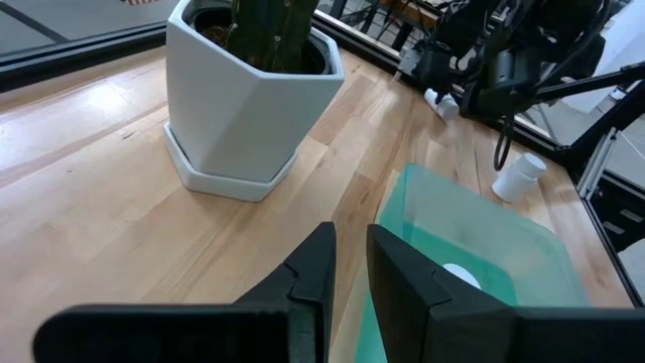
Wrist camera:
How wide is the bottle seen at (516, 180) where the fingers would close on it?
4.1 cm.
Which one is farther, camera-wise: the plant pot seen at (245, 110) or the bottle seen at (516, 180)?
The bottle.
